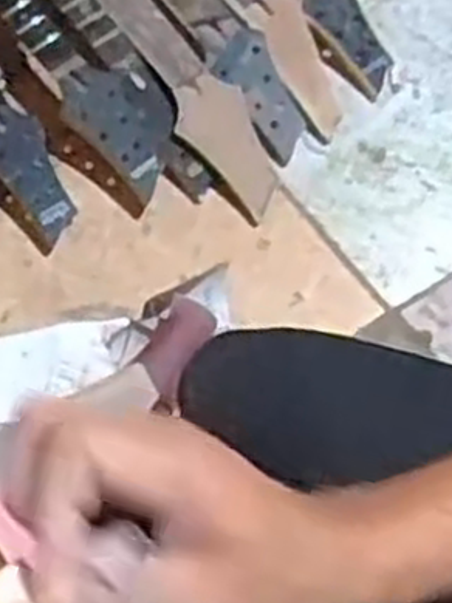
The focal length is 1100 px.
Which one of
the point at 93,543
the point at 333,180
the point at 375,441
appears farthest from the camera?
the point at 333,180

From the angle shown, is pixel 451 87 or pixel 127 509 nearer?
pixel 127 509

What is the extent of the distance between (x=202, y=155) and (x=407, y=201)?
9.49 inches

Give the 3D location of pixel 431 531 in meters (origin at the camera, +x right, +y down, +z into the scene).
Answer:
(0.071, 0.080, 0.385)

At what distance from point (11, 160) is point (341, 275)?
40.5cm

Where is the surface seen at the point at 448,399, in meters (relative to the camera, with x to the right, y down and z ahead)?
(0.128, 0.058, 0.651)

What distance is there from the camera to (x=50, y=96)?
1358 millimetres

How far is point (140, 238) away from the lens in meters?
1.287

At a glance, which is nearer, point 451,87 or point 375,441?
point 375,441

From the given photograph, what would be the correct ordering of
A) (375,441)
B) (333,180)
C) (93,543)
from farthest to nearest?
(333,180) → (375,441) → (93,543)

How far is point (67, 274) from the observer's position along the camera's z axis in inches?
49.87

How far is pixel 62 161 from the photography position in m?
1.321

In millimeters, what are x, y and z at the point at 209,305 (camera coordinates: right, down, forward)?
(-18, 5, 1217)

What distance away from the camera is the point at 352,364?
676 millimetres

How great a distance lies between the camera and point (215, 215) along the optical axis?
50.84 inches

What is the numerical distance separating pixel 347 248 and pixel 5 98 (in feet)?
1.450

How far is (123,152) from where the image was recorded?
1282 millimetres

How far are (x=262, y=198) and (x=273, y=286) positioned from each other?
111mm

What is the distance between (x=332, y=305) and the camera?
4.088ft

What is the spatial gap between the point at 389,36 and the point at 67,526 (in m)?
1.138

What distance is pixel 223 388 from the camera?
0.679 meters

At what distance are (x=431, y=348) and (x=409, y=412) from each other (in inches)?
22.39

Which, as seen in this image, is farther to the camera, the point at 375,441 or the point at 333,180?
the point at 333,180
